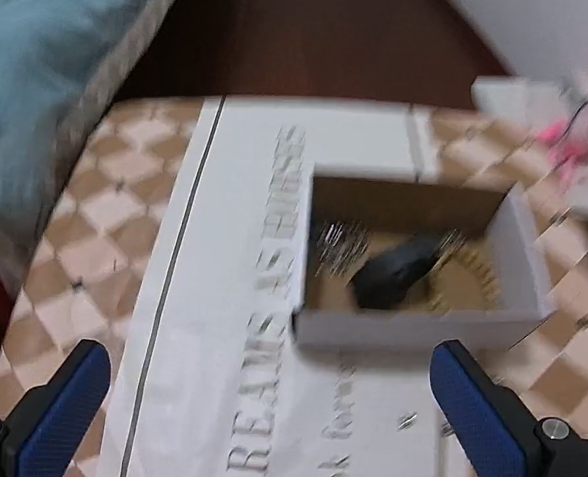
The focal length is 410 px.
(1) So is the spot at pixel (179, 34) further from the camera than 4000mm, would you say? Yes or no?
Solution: No.
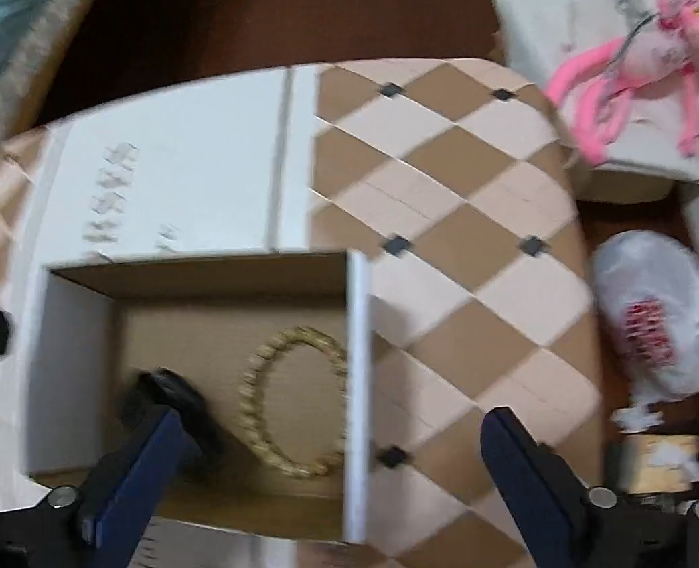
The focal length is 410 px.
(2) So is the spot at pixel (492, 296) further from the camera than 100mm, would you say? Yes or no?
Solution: Yes.
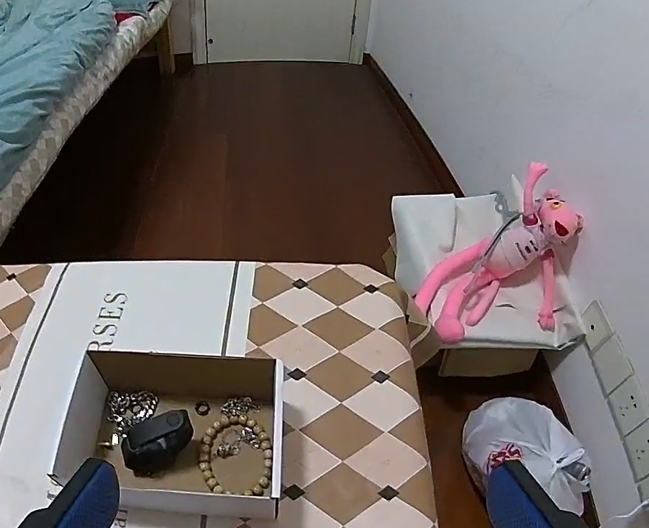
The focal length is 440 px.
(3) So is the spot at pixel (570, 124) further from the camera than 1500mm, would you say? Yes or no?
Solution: No.
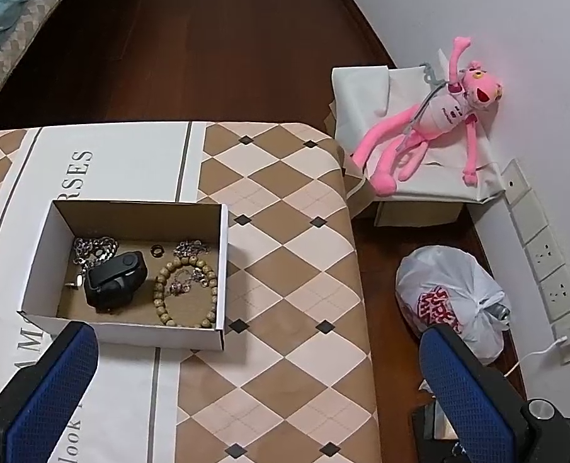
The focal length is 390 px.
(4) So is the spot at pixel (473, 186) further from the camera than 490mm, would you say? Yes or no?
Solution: Yes.
